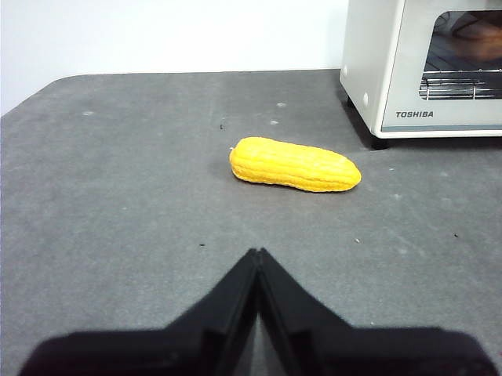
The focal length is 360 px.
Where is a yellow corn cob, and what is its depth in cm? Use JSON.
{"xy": [260, 160], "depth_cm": 35.8}
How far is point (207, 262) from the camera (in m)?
0.287
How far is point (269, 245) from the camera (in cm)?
30.2
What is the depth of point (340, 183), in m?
0.350
